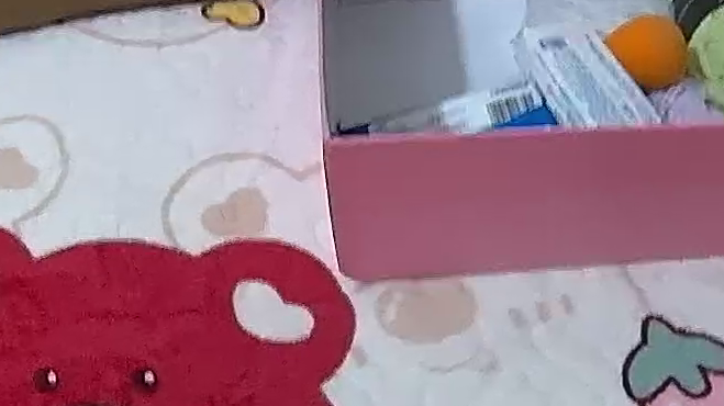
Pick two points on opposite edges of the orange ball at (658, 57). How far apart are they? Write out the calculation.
Physical size ≈ 4.3 cm
Endpoints: (630, 20), (677, 83)
Apparent size = √((677 − 630)² + (83 − 20)²) = 79 px
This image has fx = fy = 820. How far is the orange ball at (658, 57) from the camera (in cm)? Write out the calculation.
Depth = focal length × physical size / apparent size = 820 × 4.3 / 79 = 44.6 cm
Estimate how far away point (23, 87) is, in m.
0.46
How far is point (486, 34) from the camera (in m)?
0.50
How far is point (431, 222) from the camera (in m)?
0.37
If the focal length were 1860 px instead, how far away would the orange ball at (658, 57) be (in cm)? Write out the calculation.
Depth = focal length × physical size / apparent size = 1860 × 4.3 / 79 = 101.2 cm
